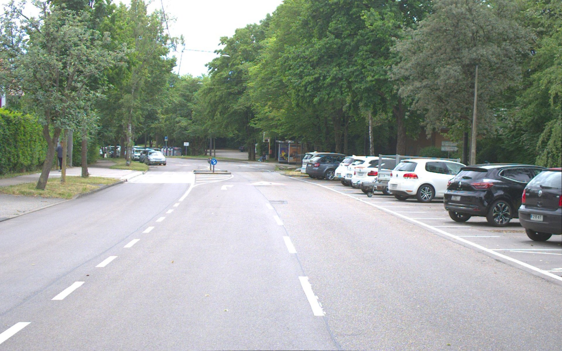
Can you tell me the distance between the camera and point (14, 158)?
44.4 m

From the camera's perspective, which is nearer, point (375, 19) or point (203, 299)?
point (203, 299)

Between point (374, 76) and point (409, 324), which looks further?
point (374, 76)

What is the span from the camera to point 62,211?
25.2 m

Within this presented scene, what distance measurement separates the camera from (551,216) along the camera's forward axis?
1792 cm

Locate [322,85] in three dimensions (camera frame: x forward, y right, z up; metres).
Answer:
(54.20, 2.36, 4.63)

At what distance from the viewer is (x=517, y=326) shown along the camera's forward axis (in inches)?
365

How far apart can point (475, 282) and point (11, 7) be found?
78.1ft

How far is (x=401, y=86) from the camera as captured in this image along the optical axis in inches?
2058

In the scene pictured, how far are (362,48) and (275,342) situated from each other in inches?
1841

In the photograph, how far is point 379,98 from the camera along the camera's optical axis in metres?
53.3

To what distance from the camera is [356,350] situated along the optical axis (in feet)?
26.5

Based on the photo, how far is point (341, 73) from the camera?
53.4 metres

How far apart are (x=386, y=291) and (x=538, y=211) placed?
7.72 meters

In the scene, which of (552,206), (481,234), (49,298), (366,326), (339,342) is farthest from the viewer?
(481,234)

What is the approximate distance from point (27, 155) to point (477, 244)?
33678 mm

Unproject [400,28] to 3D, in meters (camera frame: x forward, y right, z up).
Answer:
(51.77, 6.25, 7.37)

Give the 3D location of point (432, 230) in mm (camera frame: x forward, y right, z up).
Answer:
(20633, 3163, -1201)

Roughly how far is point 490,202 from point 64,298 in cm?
1350

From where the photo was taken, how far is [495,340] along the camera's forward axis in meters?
8.55

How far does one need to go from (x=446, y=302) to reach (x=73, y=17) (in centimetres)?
2944

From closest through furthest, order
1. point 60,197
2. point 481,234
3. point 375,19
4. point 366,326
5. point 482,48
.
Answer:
point 366,326 → point 481,234 → point 60,197 → point 482,48 → point 375,19

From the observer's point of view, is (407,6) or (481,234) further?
(407,6)
